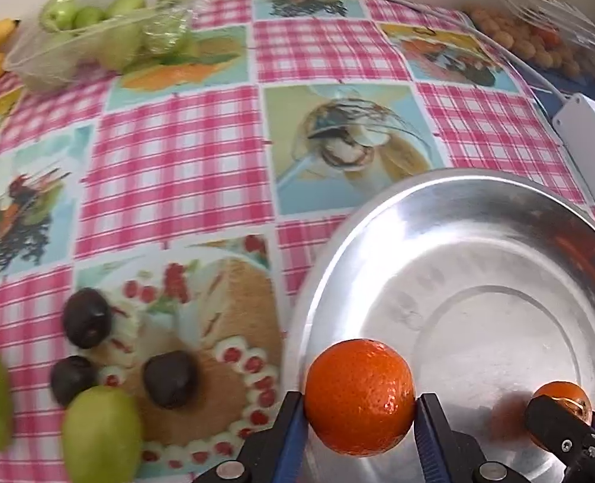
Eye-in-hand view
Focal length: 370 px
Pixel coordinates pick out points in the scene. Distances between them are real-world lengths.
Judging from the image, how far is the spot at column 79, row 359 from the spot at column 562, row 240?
28.5 cm.
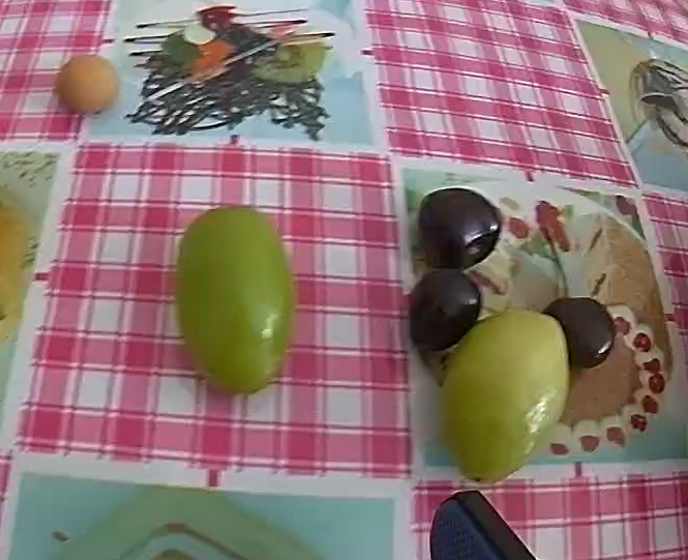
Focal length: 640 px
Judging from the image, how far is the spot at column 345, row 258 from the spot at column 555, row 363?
8.3 cm.
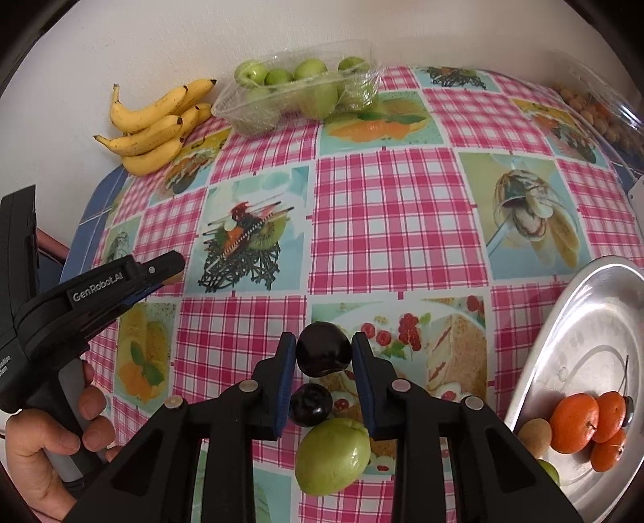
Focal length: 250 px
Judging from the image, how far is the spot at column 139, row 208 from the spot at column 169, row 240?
12.8 cm.
